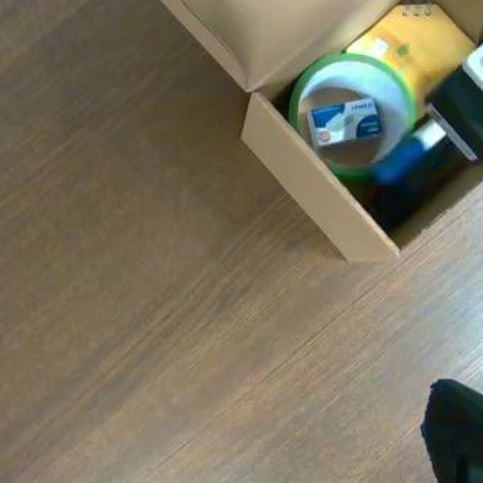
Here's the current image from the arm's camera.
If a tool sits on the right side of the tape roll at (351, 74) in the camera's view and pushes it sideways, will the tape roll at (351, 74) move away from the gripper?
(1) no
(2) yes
(1) no
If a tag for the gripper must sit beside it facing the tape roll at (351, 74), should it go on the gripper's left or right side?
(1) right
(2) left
(1) right
